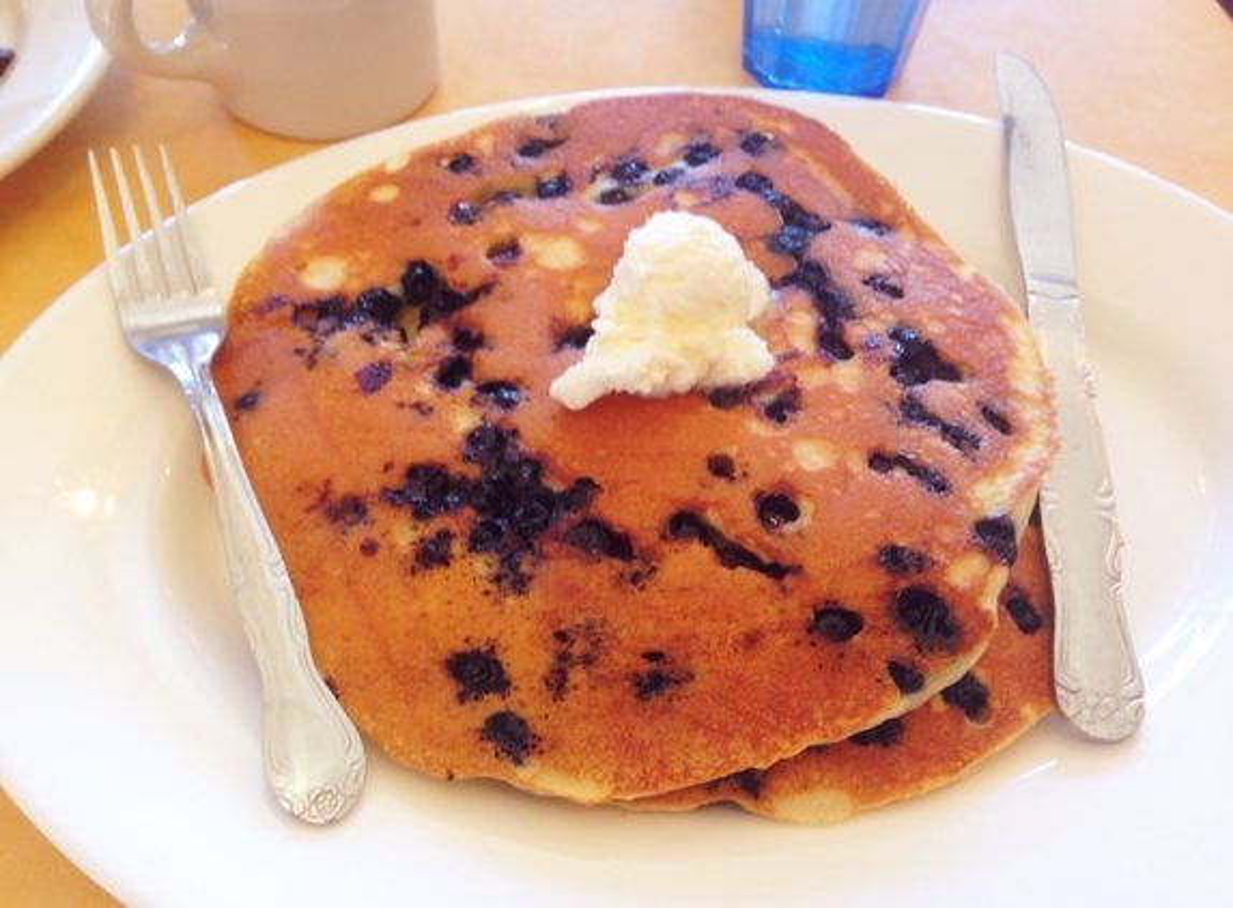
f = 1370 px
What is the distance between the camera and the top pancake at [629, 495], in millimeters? ~342 mm
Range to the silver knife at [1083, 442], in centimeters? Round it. ~37 cm
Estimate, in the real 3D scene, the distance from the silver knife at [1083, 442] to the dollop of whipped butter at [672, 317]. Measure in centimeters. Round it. ~12 cm
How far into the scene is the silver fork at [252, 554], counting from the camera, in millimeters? ~341 mm
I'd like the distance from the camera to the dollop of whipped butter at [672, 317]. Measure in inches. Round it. ~14 in
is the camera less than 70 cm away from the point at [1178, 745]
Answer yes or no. yes
